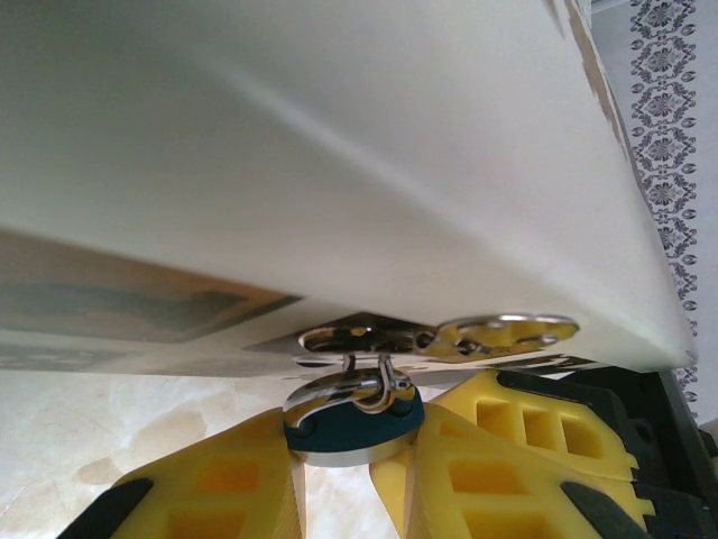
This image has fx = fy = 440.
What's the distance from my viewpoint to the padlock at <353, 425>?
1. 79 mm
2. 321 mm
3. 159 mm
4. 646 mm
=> 1
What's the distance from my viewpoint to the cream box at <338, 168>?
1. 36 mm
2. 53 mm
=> 1
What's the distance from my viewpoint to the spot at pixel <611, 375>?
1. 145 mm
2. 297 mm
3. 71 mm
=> 1
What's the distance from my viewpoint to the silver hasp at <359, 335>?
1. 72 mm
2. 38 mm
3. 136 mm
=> 1
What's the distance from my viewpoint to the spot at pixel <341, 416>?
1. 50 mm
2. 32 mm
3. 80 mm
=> 3
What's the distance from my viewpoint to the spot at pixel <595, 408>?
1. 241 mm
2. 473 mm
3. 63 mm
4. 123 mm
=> 4
